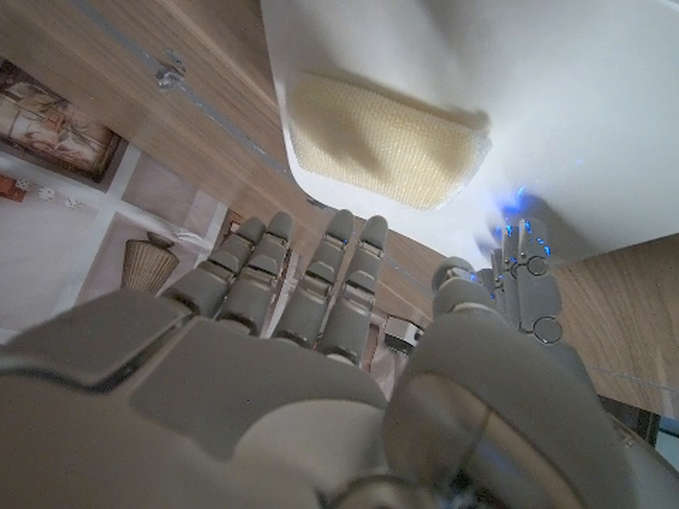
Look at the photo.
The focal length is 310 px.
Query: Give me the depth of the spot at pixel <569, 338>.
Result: 16.0 inches
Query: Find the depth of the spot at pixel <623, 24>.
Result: 3.7 inches
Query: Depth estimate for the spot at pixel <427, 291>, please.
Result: 19.3 inches
